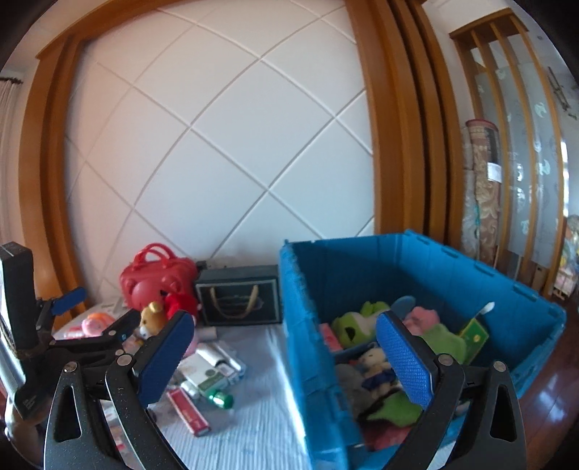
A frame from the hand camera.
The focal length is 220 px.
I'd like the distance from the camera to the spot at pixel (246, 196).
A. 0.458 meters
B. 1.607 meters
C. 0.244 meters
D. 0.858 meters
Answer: D.
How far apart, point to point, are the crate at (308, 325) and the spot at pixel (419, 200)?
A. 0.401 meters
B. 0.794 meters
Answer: B.
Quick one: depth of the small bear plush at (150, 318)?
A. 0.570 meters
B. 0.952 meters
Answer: A.
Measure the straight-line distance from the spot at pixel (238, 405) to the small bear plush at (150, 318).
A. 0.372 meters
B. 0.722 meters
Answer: A.
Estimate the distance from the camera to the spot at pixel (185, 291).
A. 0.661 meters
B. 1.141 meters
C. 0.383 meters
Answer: A.
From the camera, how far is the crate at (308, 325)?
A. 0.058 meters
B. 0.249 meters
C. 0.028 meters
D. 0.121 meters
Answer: B.
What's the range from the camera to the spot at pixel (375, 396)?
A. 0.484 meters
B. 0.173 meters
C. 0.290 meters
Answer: C.
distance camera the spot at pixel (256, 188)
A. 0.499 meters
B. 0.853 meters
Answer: B.
